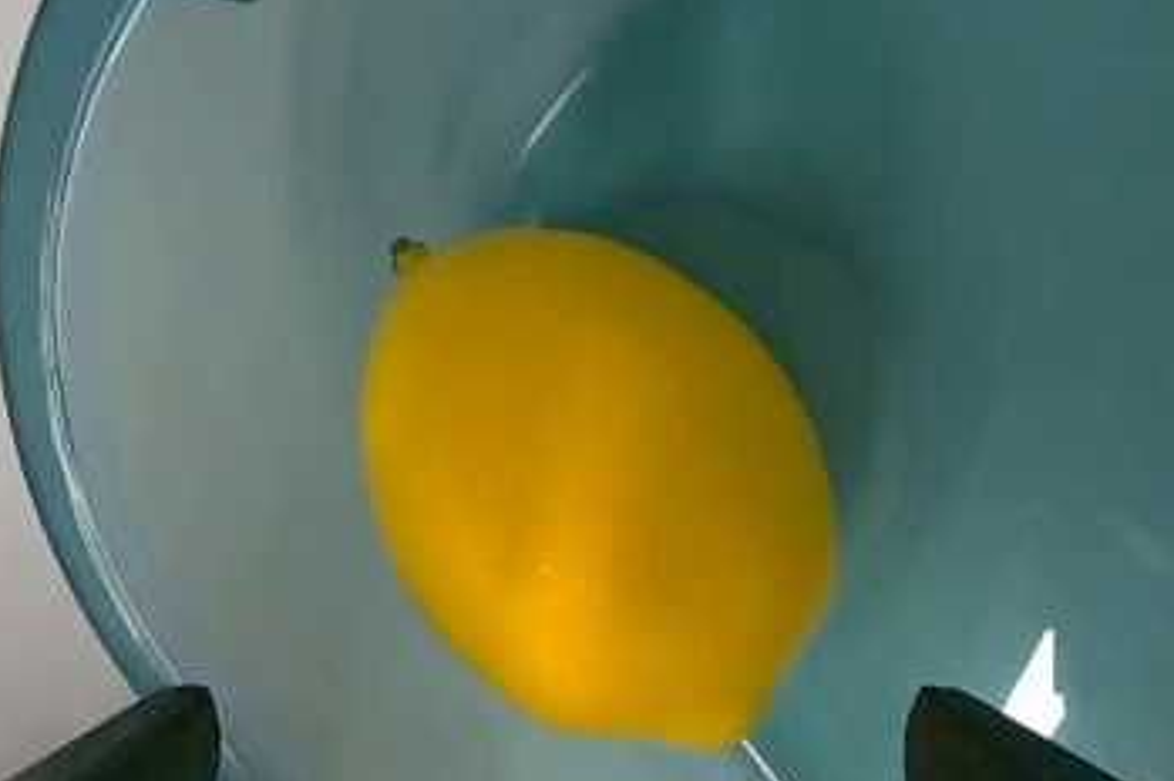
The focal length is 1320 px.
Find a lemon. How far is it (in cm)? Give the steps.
Position in the image: (593, 456)
Endpoints: (569, 732), (627, 247)
Size in pixels = √((627 - 569)² + (732 - 247)²) = 488 px
Actual size ≈ 7.1 cm
Depth = focal length · actual size / size in pixels = 1320 · 7.1 / 488 = 19.2 cm
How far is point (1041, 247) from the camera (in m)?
0.208
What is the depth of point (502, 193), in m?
0.235
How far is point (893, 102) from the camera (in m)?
0.210
